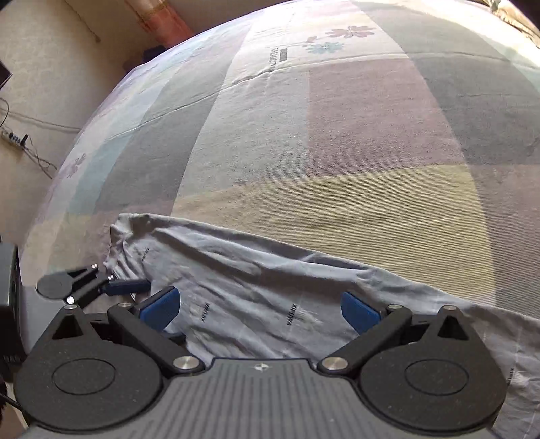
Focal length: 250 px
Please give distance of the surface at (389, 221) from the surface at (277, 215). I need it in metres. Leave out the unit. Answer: 0.107
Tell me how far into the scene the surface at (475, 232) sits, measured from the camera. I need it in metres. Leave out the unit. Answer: 0.158
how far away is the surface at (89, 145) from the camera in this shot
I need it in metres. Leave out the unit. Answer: 0.662
